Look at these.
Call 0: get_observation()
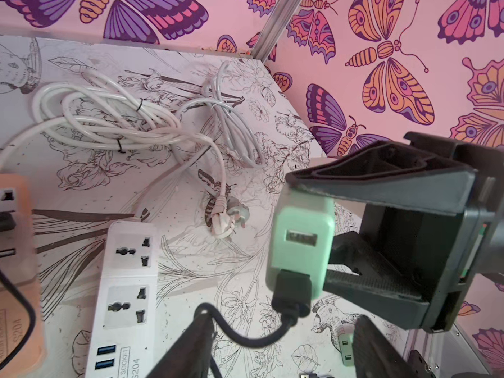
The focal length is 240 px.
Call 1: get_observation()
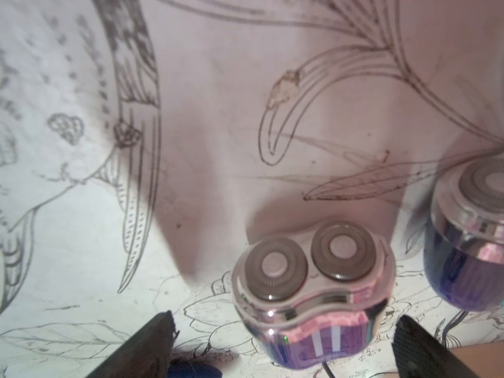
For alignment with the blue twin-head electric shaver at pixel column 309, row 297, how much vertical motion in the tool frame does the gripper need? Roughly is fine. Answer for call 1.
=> Up by 3 cm.
